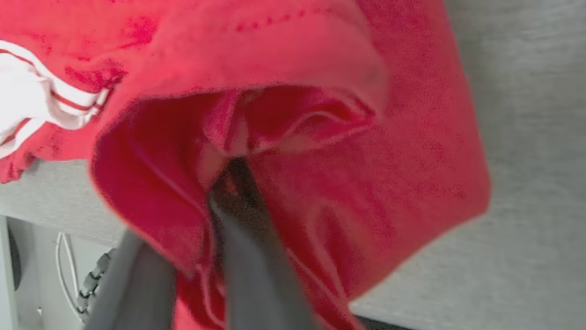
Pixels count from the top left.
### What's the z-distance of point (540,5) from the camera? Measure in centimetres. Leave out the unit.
13.7

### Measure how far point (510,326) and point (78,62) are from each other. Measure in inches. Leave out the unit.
8.3

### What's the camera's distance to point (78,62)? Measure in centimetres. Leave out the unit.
19.9

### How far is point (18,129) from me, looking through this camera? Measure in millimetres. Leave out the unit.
259

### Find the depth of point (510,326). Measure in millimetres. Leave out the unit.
169

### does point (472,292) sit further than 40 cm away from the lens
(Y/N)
N.

